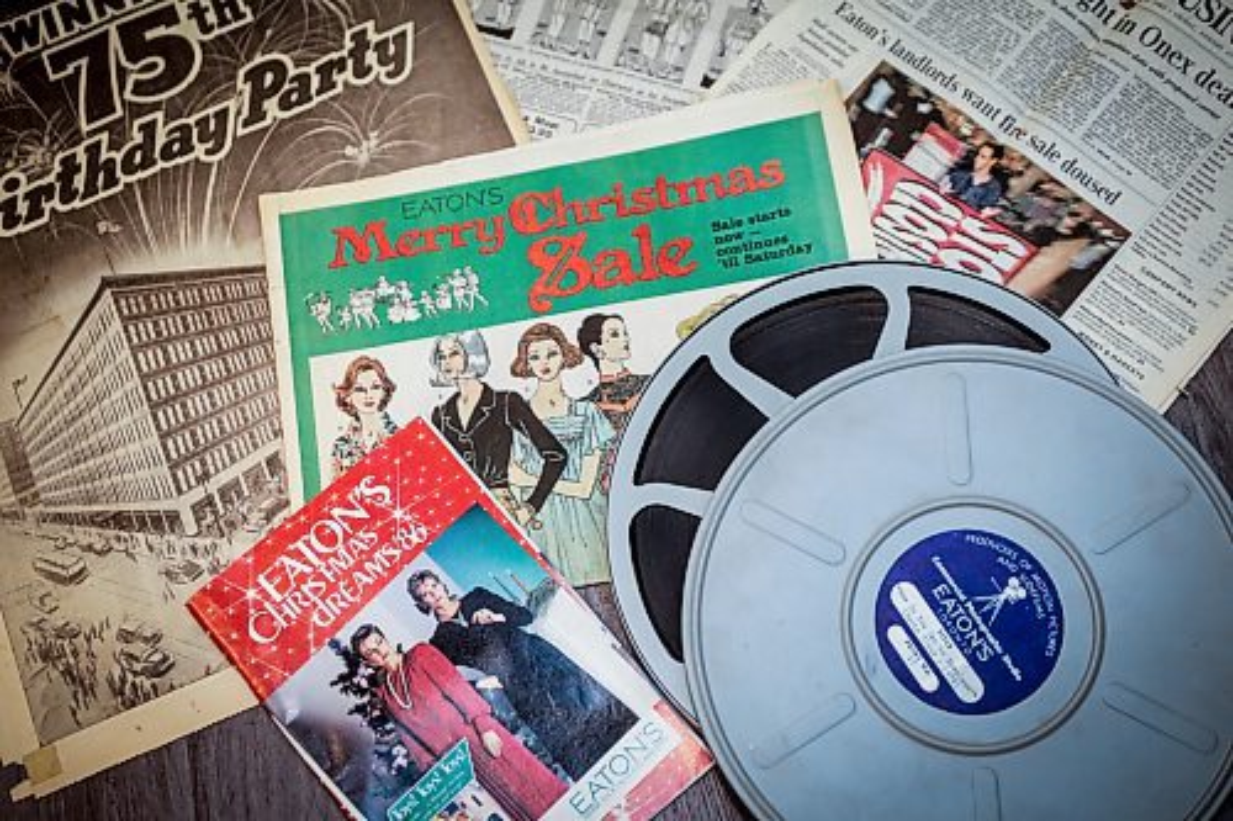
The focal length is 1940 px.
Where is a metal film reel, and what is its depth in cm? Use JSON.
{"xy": [768, 385], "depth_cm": 94.1}
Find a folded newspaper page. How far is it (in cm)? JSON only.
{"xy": [543, 294], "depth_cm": 100.3}
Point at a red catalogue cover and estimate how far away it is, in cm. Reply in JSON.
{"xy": [440, 657], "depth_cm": 97.1}
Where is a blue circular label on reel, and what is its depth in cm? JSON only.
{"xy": [970, 622], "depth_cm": 90.3}
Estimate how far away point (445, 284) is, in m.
1.006
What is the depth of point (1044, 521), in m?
0.895
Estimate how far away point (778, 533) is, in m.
0.906
